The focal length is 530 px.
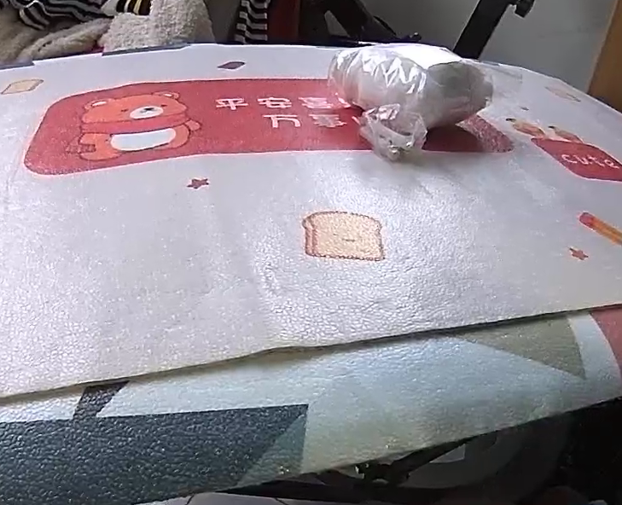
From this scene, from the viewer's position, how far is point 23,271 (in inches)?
8.81

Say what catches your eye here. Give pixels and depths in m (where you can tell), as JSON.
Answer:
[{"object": "small crumpled clear wrapper", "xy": [396, 132]}, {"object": "white plastic bag", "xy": [412, 79], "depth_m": 0.362}, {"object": "exercise bike", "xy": [491, 8], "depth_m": 1.030}, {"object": "table mat", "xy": [206, 271], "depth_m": 0.233}]

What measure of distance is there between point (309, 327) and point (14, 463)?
124mm

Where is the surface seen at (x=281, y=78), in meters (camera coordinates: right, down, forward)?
(-0.032, -0.170, 0.494)

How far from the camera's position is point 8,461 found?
149 mm

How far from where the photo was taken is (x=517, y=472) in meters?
0.494

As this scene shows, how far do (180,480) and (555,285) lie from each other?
20.4cm

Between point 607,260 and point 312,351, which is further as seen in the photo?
point 607,260

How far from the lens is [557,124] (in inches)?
19.54

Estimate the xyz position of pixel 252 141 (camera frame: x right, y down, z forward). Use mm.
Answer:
(-41, -78, 357)

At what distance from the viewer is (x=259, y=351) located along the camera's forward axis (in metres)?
0.194

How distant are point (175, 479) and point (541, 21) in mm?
1375

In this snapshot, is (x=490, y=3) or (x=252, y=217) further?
(x=490, y=3)

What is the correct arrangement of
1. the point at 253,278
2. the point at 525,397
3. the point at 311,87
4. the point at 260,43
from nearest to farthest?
the point at 525,397 < the point at 253,278 < the point at 311,87 < the point at 260,43

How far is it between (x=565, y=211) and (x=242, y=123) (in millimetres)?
236

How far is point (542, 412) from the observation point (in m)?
0.196

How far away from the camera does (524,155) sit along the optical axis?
399mm

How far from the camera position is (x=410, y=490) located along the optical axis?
1.496 feet
